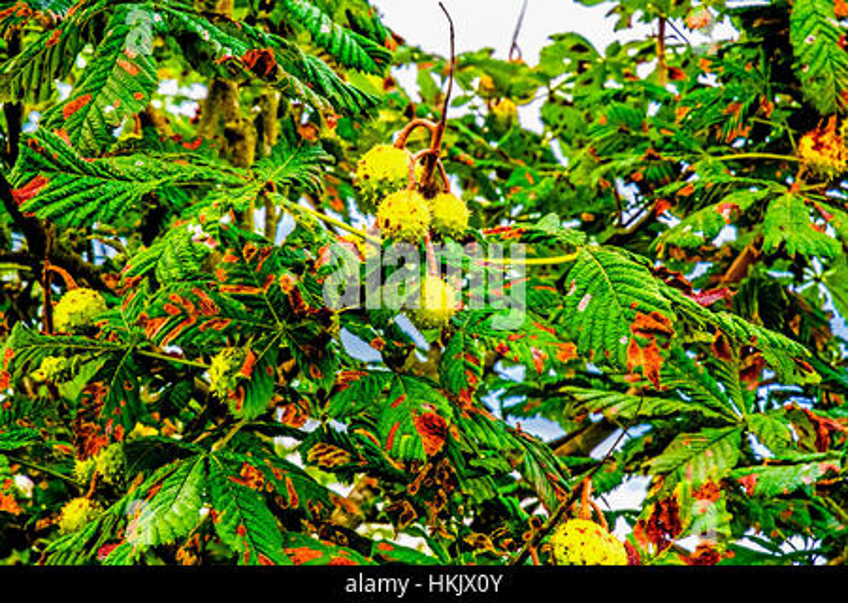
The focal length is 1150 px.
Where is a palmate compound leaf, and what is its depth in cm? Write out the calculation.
Location: (98, 181)
Edge pixels: (12, 181), (245, 178)
Apparent size = √((245 − 12)² + (181 − 178)²) = 233 px
Physical size ≈ 16.1 cm
Distance from the camera = focal length × physical size ÷ apparent size = 1150 × 16.1 ÷ 233 = 79.5 cm
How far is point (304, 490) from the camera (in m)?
0.890
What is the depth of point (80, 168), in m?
0.792
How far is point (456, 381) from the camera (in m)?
0.825
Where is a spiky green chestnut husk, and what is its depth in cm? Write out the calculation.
Location: (587, 545)
Edge pixels: (551, 537), (626, 553)
Apparent size = √((626 − 551)² + (553 − 537)²) = 77 px
Physical size ≈ 5.2 cm
Distance from the camera = focal length × physical size ÷ apparent size = 1150 × 5.2 ÷ 77 = 77.7 cm
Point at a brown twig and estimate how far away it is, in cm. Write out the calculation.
Location: (570, 498)
Edge pixels: (515, 564), (643, 398)
Apparent size = √((643 − 515)² + (564 − 398)²) = 210 px
Physical size ≈ 14.8 cm
Distance from the camera = focal length × physical size ÷ apparent size = 1150 × 14.8 ÷ 210 = 81.0 cm
